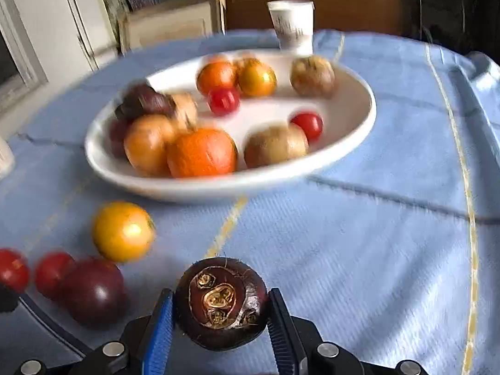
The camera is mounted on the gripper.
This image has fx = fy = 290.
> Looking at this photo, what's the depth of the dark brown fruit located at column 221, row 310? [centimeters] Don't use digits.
eleven centimetres
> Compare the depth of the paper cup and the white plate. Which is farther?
the paper cup
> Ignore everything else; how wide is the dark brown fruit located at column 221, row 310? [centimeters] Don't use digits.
four centimetres
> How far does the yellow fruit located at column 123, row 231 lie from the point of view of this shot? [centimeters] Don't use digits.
sixteen centimetres
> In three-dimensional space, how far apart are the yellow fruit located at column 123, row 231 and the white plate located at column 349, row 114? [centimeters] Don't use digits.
nineteen centimetres
